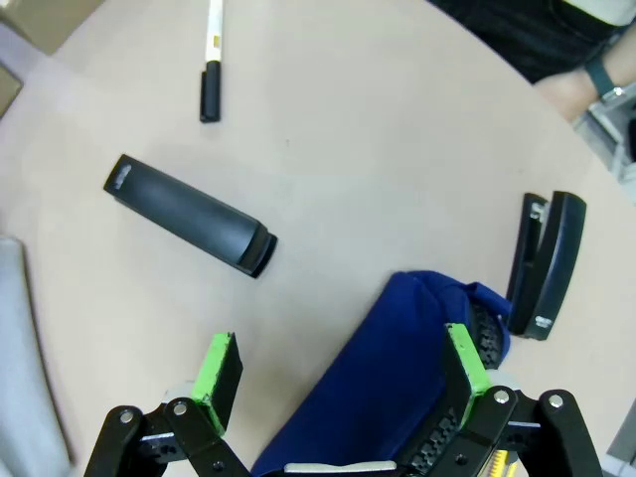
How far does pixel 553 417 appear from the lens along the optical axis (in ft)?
0.25

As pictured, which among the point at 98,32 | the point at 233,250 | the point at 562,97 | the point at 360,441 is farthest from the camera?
the point at 562,97

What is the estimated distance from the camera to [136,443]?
0.08 metres

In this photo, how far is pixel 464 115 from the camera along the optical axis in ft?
0.91

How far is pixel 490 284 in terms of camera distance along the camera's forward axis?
0.26 m

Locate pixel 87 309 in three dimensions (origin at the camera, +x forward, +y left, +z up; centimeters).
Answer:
(22.5, 16.8, -4.7)

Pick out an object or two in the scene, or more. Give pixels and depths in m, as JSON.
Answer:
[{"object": "dark navy pouch", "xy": [384, 388], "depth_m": 0.224}]

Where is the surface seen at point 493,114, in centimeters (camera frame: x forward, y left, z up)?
(28.1, -15.4, 11.5)

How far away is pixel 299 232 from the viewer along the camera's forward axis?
249mm

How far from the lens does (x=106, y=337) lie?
0.739 feet

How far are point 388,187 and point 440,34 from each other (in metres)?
0.17

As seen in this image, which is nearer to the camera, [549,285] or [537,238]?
[549,285]

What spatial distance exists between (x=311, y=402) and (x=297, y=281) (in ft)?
0.27

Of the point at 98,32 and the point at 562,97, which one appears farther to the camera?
the point at 562,97

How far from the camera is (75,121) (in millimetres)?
236

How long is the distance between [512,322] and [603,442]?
234 millimetres

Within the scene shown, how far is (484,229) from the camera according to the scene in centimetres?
26.8

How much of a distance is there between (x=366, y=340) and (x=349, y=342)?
0.01 metres
